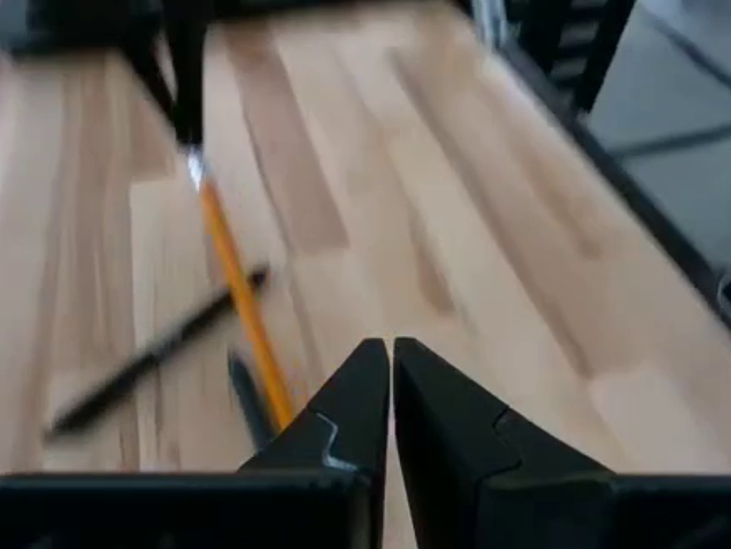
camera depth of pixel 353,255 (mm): 332
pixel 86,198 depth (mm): 360
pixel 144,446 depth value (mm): 255
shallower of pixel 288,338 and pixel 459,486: pixel 459,486
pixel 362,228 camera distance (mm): 345
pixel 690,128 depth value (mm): 1770
